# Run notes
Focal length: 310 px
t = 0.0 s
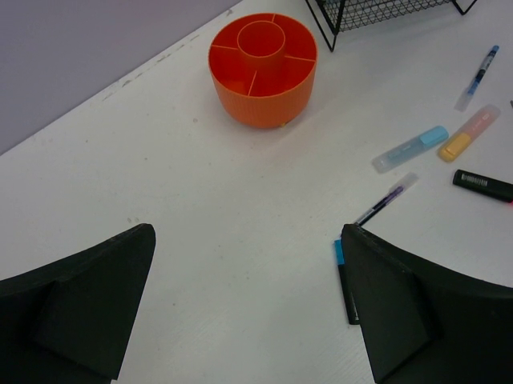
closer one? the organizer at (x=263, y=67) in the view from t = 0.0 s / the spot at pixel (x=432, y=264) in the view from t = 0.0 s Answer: the spot at pixel (x=432, y=264) in the view from t = 0.0 s
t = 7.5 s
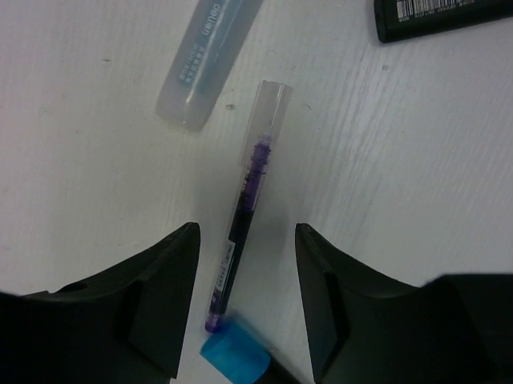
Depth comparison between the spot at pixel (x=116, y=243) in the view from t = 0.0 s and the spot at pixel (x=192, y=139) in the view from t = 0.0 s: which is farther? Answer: the spot at pixel (x=192, y=139) in the view from t = 0.0 s
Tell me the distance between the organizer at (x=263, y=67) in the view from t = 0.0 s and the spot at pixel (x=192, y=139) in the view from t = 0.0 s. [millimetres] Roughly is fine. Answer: 161mm
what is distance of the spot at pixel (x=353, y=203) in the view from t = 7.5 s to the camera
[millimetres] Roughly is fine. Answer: 167mm
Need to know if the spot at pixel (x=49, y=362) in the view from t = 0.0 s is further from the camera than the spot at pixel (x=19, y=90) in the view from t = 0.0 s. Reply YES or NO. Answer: NO
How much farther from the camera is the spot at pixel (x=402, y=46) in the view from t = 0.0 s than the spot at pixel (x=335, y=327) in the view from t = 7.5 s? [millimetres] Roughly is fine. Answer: 455mm
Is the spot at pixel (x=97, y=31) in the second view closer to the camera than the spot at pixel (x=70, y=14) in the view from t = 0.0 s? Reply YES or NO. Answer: YES
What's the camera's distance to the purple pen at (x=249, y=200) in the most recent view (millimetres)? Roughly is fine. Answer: 162mm
